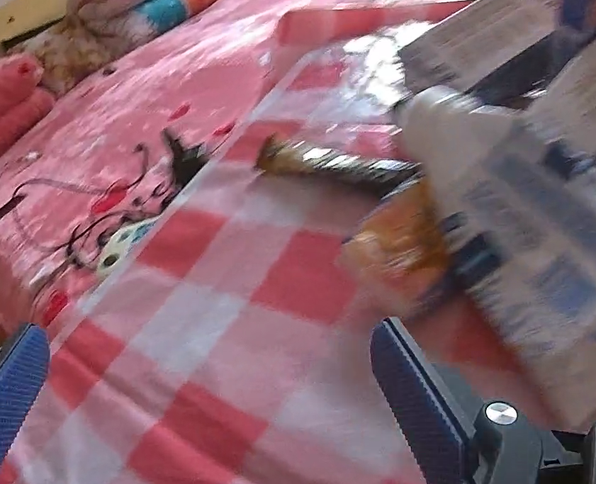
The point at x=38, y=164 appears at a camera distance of 1015 mm.
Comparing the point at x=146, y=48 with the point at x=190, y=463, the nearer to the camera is the point at x=190, y=463.
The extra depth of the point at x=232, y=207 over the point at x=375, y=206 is 51 mm.
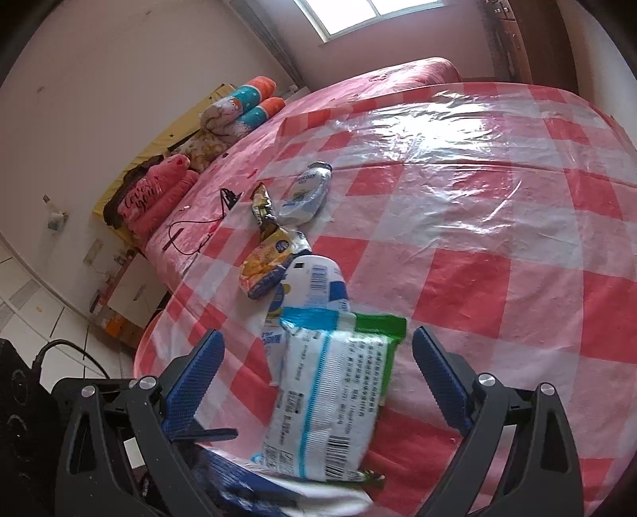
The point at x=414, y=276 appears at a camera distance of 159 mm.
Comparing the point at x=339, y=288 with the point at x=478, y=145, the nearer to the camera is the point at x=339, y=288.
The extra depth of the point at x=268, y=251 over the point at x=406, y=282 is 86 mm.
